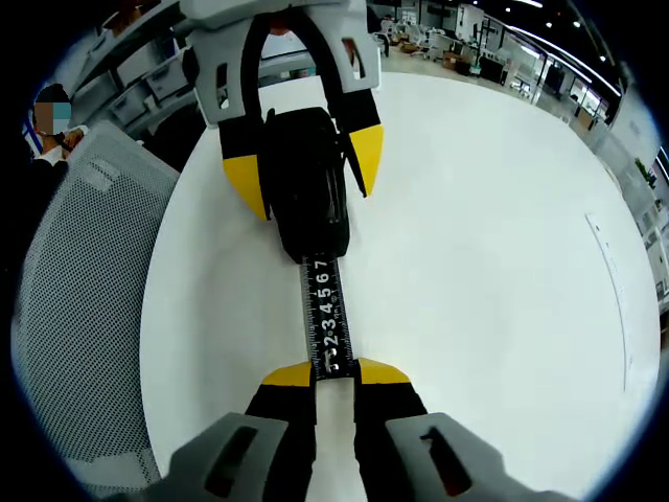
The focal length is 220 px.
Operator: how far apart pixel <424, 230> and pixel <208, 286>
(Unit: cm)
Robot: 17.7 centimeters
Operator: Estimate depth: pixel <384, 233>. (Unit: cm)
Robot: 16.5 centimeters
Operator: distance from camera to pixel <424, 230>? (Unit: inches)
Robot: 6.4 inches
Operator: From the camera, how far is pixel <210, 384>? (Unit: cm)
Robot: 11.9 centimeters
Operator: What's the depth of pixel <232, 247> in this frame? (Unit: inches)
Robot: 6.6 inches
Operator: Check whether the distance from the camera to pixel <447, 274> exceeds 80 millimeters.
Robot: Yes
